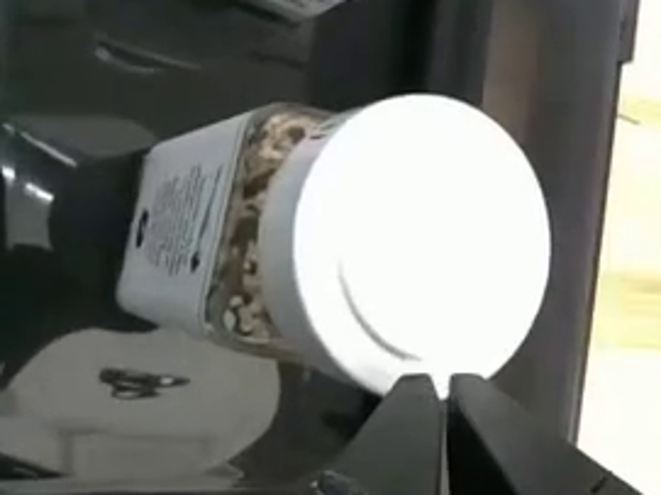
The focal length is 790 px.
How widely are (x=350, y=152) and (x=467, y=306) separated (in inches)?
1.17

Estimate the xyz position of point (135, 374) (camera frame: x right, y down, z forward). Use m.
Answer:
(-0.050, 0.033, 0.209)

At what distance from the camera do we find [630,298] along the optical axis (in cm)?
29.5

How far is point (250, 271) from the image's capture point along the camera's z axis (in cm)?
13.1

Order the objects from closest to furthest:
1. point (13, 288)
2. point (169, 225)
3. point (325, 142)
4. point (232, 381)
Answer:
1. point (325, 142)
2. point (169, 225)
3. point (13, 288)
4. point (232, 381)

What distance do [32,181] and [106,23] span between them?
1.72 inches

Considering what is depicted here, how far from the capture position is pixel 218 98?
0.216 meters

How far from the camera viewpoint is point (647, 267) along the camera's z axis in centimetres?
29.9

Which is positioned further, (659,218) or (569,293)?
(659,218)

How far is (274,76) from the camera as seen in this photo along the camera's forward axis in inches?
8.80

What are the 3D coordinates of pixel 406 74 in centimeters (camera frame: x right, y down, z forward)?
(2.3, -5.1, 23.6)

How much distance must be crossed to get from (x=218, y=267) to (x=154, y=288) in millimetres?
40

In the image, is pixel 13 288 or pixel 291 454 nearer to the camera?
pixel 13 288

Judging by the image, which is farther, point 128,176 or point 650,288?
point 650,288

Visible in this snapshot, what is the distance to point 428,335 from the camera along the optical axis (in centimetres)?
12.0

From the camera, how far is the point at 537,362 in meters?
0.250

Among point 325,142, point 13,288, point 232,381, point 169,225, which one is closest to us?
point 325,142

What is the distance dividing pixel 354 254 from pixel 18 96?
0.117 meters

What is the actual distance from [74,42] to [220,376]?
0.093m

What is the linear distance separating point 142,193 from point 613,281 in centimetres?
17.7

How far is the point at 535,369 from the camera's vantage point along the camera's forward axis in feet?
0.817

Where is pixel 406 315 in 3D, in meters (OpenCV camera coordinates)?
(0.011, 0.010, 0.119)

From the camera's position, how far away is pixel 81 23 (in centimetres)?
20.2
